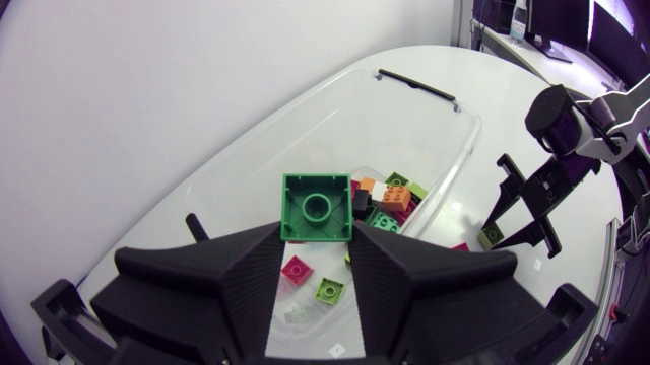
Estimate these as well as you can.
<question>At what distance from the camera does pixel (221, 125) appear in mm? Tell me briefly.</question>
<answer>I'd estimate 496 millimetres.</answer>
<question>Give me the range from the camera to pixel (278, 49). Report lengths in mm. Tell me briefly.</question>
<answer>Roughly 497 millimetres.</answer>
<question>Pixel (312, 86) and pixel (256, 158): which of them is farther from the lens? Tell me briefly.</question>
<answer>Pixel (312, 86) is further.</answer>
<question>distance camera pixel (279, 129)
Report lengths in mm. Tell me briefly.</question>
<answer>It's 254 millimetres away.</answer>
